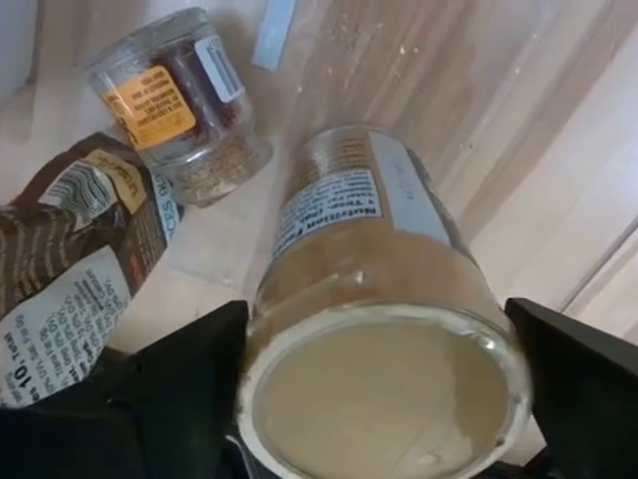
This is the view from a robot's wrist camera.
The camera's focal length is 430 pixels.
The spice jar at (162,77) is the target; the vertical direction the packet needs to travel in the image is up.
If the packet were picked up and set down at the spice jar, it would have traveled across the image to the right.
